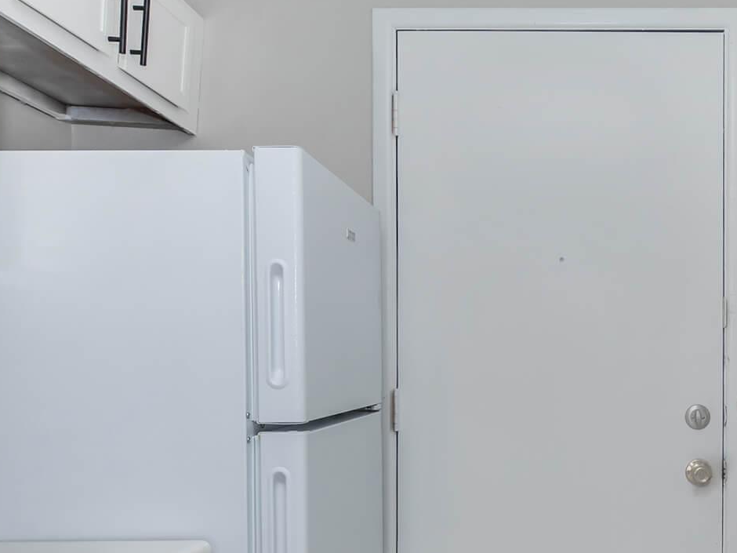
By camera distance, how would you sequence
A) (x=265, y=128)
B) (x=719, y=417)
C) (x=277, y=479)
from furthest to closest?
(x=265, y=128) → (x=719, y=417) → (x=277, y=479)

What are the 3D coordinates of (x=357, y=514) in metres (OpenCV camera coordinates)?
(-0.02, 0.51, 1.95)

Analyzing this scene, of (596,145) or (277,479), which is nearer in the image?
(277,479)

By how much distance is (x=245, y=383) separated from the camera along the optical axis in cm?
164

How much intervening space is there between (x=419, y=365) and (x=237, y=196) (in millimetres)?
837

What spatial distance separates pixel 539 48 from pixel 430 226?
539 millimetres

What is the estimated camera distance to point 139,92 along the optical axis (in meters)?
2.26

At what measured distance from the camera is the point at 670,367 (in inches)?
86.8

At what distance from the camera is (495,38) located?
7.89 ft

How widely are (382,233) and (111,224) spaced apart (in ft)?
2.62

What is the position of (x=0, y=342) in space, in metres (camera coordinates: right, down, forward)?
(-0.60, 0.12, 1.74)

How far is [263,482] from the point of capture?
163cm

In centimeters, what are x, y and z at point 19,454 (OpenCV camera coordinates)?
(-57, 31, 171)

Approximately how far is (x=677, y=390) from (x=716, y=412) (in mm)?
116

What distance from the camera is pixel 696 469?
214 centimetres

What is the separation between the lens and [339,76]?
2504 mm

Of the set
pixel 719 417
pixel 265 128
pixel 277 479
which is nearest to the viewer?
pixel 277 479

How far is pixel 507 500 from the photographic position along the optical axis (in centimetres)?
226

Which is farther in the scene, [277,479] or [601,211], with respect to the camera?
[601,211]

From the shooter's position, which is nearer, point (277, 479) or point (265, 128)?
point (277, 479)

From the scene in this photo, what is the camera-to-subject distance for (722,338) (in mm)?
2180

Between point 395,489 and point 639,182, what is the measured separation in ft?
3.32

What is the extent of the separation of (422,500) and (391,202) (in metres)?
0.77
